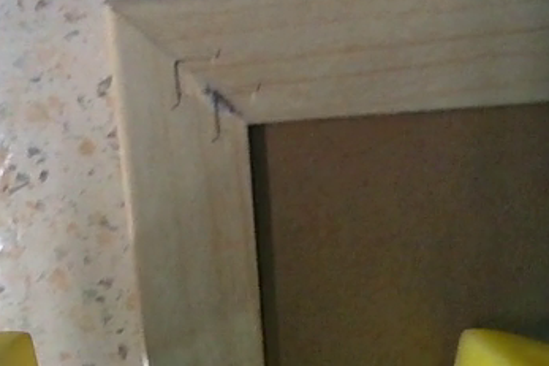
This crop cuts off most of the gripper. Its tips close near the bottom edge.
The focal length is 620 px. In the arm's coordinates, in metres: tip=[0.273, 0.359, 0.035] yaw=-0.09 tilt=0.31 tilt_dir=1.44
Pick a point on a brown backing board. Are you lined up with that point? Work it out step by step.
Brown backing board: at (546, 221)
Going straight down, the gripper lands at: (243, 339)
Offset right in the image ≈ 0.049 m
Offset up in the image ≈ 0.018 m
Image right, in the arm's axes = (cos(yaw), sin(yaw)) = (cos(-0.09), sin(-0.09)) = (0.996, -0.090)
Image up, in the arm's axes = (-sin(yaw), cos(yaw)) = (0.090, 0.996)
Move = offset right × image right + offset up × image up = 0.049 × (0.996, -0.090) + 0.018 × (0.090, 0.996) = (0.050, 0.014) m
Goal = tip + move = (0.273, 0.359) + (0.050, 0.014) = (0.323, 0.373) m
Distance to move = √(0.050² + 0.014²) = 0.052 m
Lined up (within 0.02 m)? 0.052 ≥ 0.02, so no
